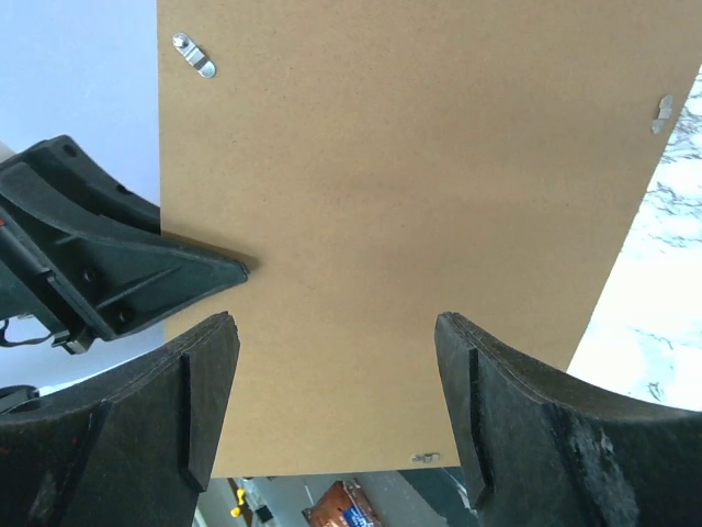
Prompt: Check if pixel (230, 280) is closer to camera than pixel (677, 350). (yes/no)
Response: Yes

Prompt: What's the as-the-crow-flies distance from pixel (466, 142) to pixel (230, 280)?
Response: 15.1 cm

Prompt: What's the depth to pixel (231, 90)?
Response: 20.3 cm

Prompt: Figure out whether pixel (471, 421) or pixel (30, 389) is nearer the camera.
Response: Pixel (471, 421)

Prompt: For the log: distance between pixel (102, 396) and pixel (677, 350)?
Response: 33.9 cm

Prompt: Would you say pixel (102, 396) sits under 20 cm away from the camera? (yes/no)
Response: Yes

